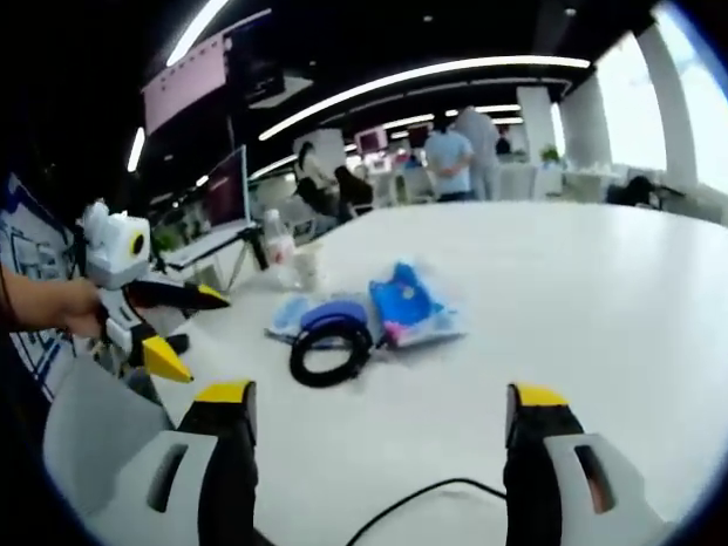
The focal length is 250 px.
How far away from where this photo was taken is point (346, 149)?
5.417 m

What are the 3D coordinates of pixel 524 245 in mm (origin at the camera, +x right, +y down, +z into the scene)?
(362, -64, 475)

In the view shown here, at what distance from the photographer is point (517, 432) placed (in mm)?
60

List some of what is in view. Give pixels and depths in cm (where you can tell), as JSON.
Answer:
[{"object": "blue bag", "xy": [403, 309], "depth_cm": 31.0}, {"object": "tabletop", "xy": [600, 295]}, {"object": "coiled cable", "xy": [328, 354]}, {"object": "black wire", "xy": [420, 492]}, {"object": "bottle", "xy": [276, 237], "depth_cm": 50.7}]

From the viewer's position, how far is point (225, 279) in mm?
1835

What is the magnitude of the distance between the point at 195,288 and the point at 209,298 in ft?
0.073

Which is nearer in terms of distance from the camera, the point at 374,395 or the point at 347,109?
the point at 374,395

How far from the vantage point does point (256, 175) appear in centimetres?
503.4

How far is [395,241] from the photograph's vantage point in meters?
0.688

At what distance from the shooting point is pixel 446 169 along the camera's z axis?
224.3cm

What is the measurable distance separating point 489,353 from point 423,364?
0.251ft

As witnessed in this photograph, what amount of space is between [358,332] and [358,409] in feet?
0.353

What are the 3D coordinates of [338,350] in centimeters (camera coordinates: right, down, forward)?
(-3.5, 10.2, 31.4)

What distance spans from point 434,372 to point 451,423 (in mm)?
69

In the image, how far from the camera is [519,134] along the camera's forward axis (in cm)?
421.1

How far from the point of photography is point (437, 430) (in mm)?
177

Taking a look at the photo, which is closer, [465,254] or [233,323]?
[233,323]

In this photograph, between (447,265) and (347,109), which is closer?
(447,265)
